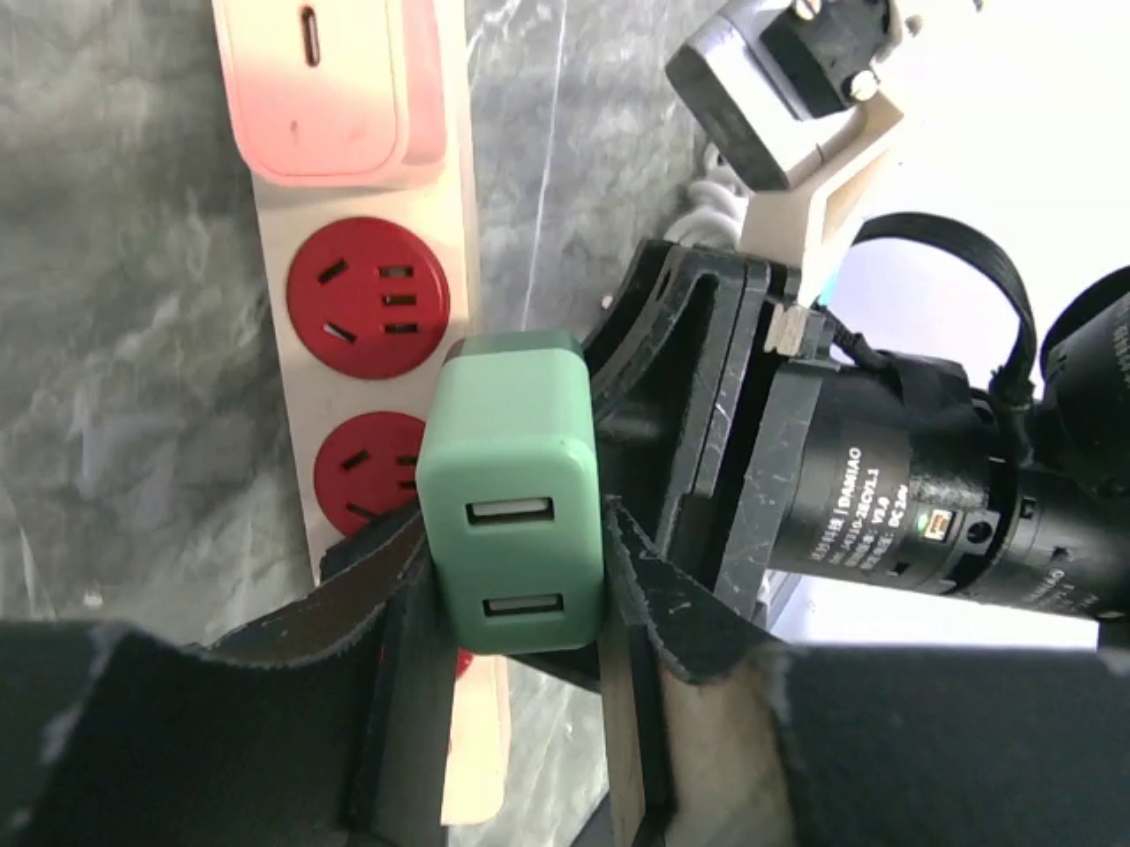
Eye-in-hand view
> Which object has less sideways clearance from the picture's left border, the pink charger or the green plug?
the pink charger
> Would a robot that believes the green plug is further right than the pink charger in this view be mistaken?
no
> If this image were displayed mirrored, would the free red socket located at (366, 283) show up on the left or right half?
right
